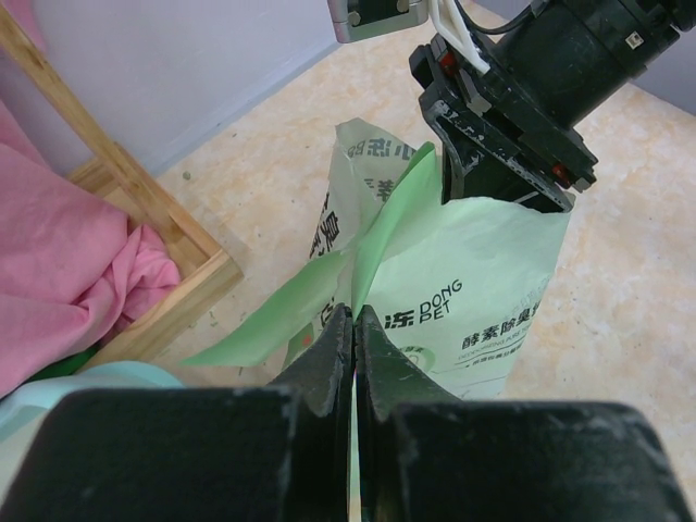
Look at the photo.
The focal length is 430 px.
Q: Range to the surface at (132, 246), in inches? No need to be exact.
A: around 18 in
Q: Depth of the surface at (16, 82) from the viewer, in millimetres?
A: around 415 mm
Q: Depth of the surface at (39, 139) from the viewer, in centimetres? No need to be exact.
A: around 45 cm
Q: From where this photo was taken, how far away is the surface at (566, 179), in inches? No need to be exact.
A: around 9 in
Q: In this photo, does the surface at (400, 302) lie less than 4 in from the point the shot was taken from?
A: no
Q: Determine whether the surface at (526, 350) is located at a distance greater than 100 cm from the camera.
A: no
